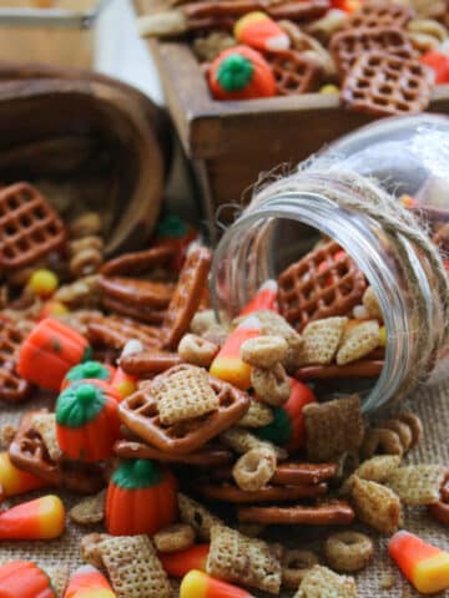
Whats the length of the mini pretzel at <262, 493>
A) 1.7 centimetres B) 3.1 centimetres
Answer:
B) 3.1 centimetres
will need to grip the orange candy pumpkin at <140, 498>, how wide is it
Answer:
1.9 centimetres
The candy pumpkin at <87, 420> — how wide is it in reality?
A) 3.5 centimetres B) 1.6 centimetres
Answer:
B) 1.6 centimetres
